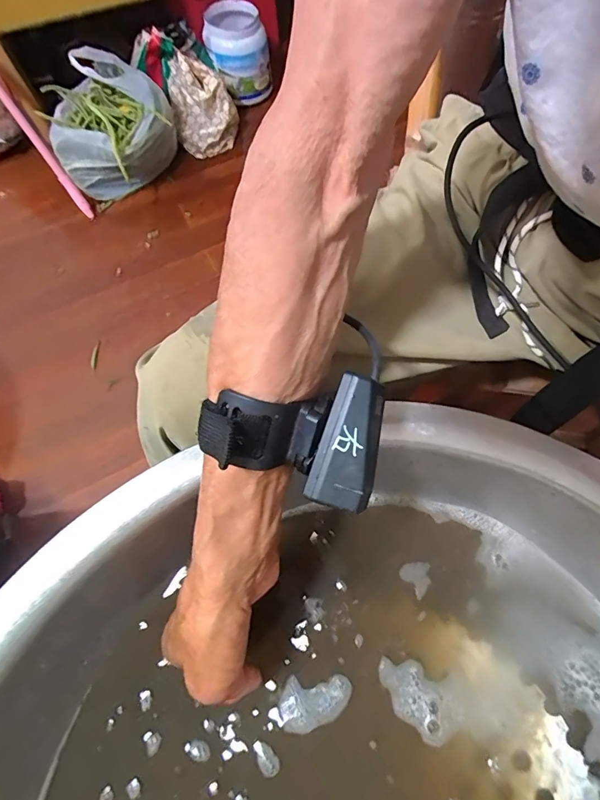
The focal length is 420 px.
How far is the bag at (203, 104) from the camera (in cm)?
96.3
